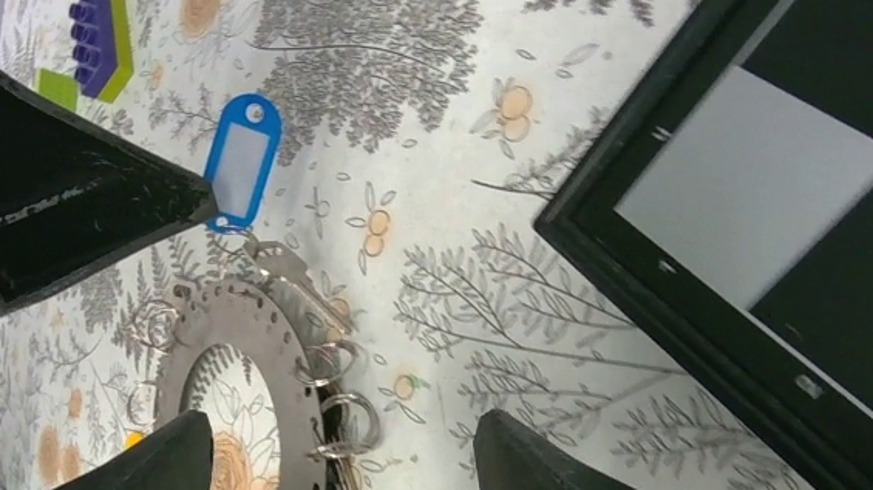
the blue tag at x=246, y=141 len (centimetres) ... 4.8
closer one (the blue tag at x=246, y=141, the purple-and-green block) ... blue tag
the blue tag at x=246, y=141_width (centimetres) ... 2.0
